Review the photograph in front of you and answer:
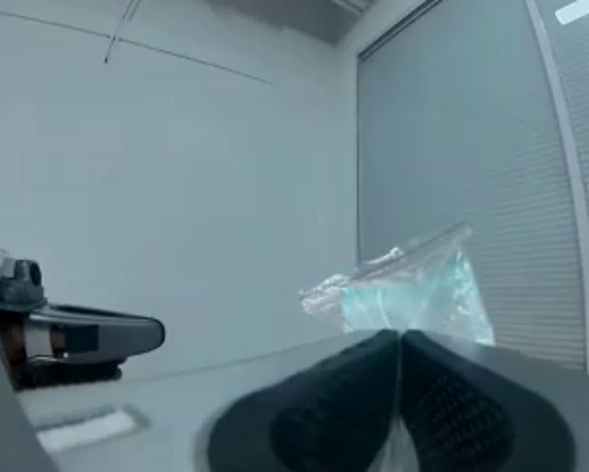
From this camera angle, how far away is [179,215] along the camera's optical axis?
1480 mm

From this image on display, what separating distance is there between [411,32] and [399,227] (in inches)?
40.69

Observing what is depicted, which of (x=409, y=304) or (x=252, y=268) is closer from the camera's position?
(x=409, y=304)

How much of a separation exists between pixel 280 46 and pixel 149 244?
140.2 centimetres

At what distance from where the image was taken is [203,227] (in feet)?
4.973

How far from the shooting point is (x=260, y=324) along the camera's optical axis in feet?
5.136

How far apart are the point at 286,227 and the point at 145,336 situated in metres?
1.436

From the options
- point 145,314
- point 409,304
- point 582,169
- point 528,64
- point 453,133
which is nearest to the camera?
point 409,304

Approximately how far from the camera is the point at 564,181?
0.624m

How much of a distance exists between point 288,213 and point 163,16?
134.6 cm

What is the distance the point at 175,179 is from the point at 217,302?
608 mm

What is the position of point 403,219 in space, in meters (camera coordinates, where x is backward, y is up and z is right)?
(-1.278, 0.068, 0.479)

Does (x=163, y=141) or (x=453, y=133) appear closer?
(x=453, y=133)

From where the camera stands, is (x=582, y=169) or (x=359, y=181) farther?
(x=359, y=181)

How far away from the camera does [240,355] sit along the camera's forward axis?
1509 mm

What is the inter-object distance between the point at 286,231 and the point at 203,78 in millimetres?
956

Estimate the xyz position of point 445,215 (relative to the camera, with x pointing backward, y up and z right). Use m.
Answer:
(-1.059, 0.069, 0.576)

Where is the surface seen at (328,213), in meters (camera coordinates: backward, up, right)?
(-1.783, 0.132, 0.193)

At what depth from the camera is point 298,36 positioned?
1.830m

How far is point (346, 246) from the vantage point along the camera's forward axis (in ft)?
5.401

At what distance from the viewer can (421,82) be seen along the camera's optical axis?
1180mm

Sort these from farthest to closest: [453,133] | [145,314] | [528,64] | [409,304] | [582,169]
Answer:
[145,314] → [453,133] → [528,64] → [582,169] → [409,304]

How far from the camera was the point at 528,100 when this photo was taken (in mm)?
709
